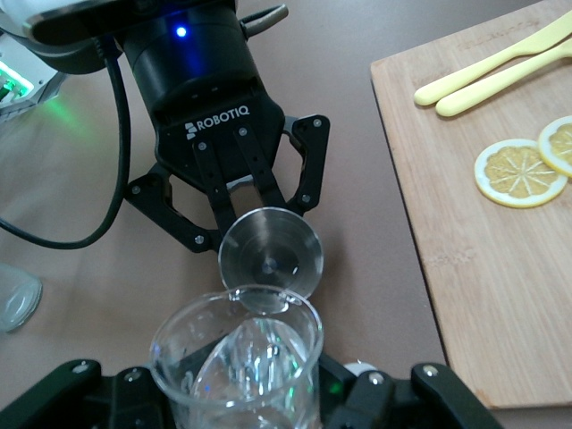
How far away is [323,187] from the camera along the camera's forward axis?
338 millimetres

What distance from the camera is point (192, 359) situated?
0.123 meters

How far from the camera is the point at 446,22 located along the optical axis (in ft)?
1.260

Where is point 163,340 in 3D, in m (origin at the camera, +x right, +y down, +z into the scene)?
(-0.044, 0.044, 0.122)

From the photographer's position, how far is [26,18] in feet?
0.508

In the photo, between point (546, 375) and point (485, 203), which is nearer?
point (546, 375)

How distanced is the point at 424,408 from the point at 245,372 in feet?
0.197

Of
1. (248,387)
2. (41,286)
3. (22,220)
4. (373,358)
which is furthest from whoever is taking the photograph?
(22,220)

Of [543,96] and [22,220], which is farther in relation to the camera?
[22,220]

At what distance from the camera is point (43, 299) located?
0.417 metres

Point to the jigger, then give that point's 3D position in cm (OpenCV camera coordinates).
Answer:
(271, 255), at (-1.0, 2.2, 19.3)

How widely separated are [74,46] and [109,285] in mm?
262

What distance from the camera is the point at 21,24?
158 mm

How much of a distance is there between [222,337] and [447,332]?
15.3 cm

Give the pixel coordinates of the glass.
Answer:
(238, 372)

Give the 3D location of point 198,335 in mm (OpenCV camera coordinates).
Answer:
(-35, 46, 134)

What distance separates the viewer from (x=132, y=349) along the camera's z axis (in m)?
0.330

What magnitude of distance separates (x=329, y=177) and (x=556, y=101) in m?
0.192

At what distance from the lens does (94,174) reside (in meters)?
0.514
